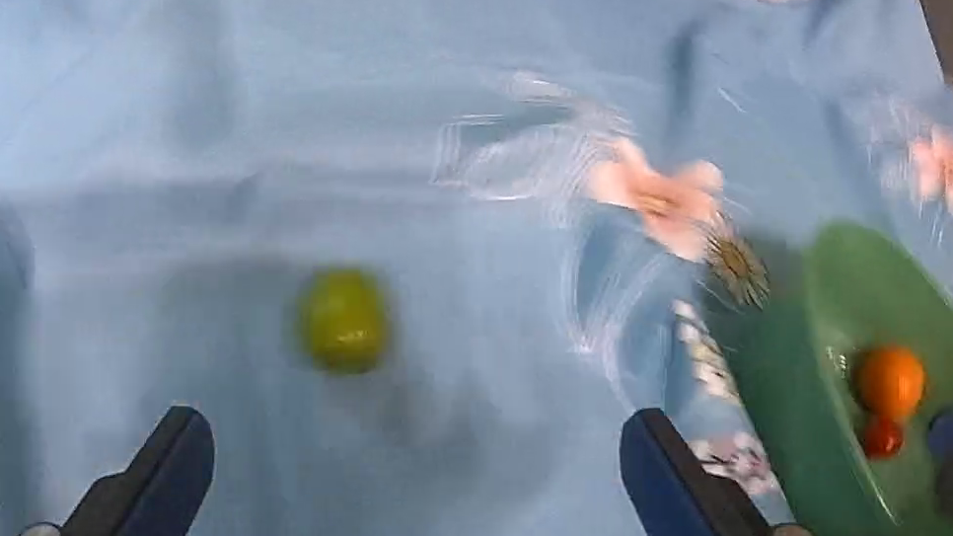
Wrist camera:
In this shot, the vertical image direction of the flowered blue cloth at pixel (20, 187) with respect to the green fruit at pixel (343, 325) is up.
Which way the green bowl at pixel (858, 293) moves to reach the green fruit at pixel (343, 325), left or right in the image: left.
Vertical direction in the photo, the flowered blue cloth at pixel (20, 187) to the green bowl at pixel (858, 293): down.
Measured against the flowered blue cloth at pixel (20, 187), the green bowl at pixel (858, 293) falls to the right in the image.
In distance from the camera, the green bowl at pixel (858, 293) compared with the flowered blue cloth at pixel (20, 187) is farther.
